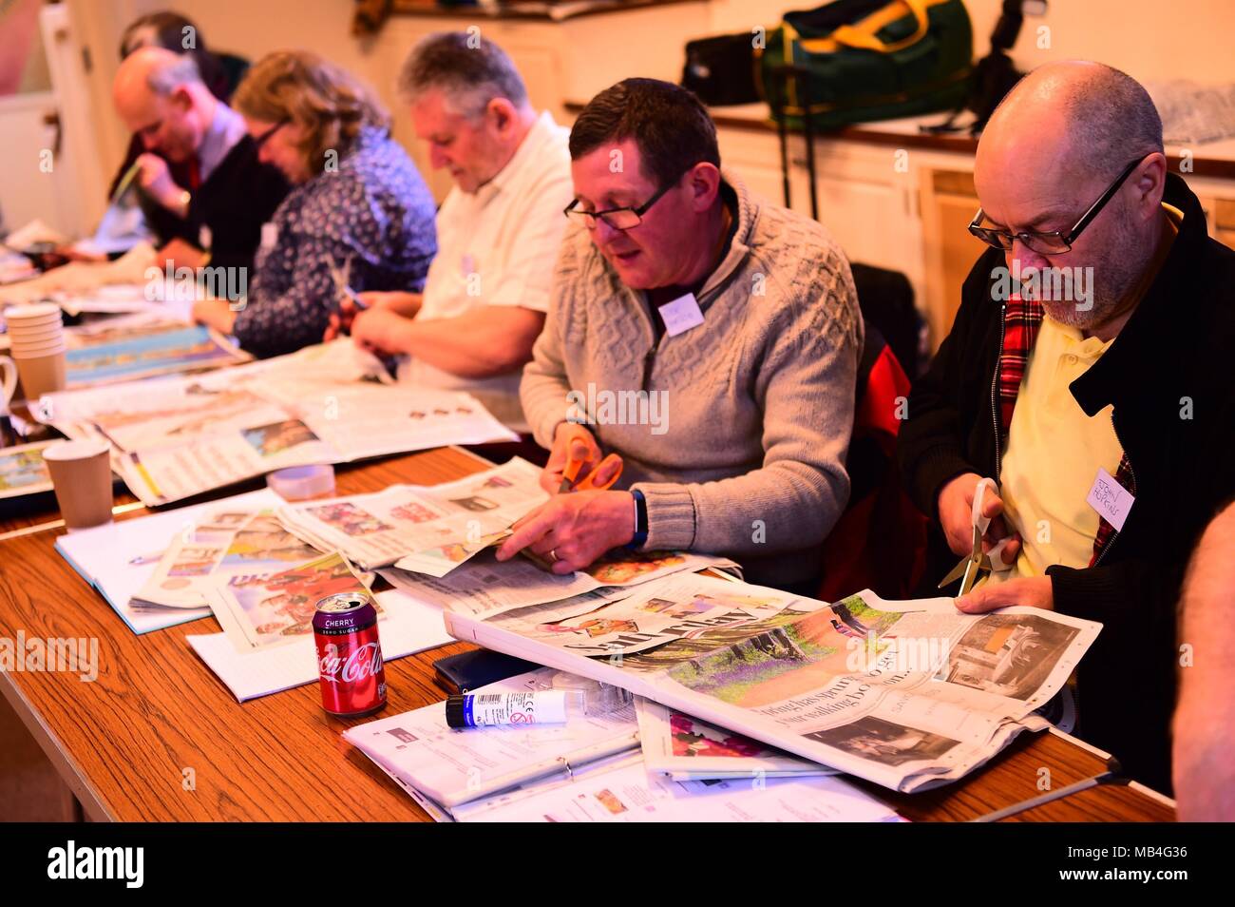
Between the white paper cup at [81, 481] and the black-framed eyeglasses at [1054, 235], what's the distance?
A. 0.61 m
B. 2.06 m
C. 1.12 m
C
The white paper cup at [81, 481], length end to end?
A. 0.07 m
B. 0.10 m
B
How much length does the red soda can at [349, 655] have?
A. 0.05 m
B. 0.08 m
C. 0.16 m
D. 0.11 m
D
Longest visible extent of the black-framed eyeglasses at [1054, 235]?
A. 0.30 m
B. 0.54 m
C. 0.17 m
C
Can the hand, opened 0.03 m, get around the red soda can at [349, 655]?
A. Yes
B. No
B
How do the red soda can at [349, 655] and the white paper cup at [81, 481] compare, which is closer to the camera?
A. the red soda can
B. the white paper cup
A
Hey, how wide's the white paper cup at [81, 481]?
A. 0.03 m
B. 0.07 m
B
